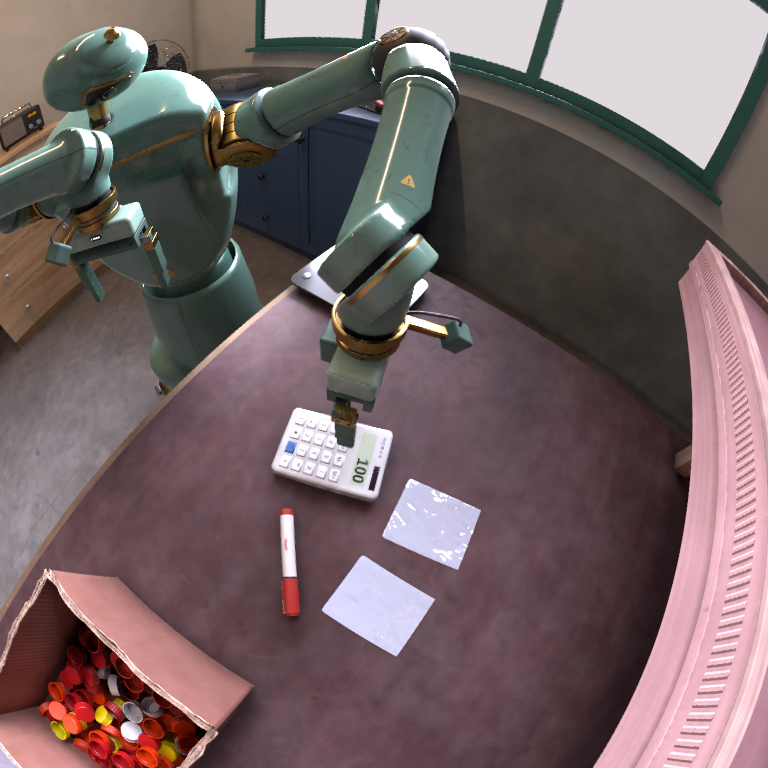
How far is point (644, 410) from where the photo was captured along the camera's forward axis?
571 mm

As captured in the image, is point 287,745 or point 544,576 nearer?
point 287,745

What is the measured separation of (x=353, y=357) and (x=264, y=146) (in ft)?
1.33

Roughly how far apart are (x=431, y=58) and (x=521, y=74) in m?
1.06

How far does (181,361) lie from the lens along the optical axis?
0.91 m

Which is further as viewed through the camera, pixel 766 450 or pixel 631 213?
pixel 631 213

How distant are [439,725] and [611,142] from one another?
1.58 metres

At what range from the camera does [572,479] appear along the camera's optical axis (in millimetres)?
477

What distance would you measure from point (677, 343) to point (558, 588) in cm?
142.0

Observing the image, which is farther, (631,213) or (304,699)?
(631,213)

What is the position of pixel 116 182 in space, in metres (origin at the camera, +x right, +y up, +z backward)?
(-0.440, 0.331, -0.375)

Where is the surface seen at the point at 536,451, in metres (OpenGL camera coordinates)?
(0.239, -0.106, -0.497)

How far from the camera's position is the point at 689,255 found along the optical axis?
2.947 ft

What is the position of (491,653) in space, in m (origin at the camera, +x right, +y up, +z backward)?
(0.138, -0.347, -0.333)

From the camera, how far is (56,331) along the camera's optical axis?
4.078ft

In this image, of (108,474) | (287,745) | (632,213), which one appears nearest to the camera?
(287,745)

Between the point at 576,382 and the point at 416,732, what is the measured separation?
626mm

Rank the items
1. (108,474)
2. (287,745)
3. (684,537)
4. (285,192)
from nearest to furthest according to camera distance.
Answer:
(684,537) → (287,745) → (108,474) → (285,192)

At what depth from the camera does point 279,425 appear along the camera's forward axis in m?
0.47

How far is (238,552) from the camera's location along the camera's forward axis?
372 millimetres

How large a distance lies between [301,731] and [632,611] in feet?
1.67

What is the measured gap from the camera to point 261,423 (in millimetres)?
470

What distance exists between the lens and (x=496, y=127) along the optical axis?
1.04 m
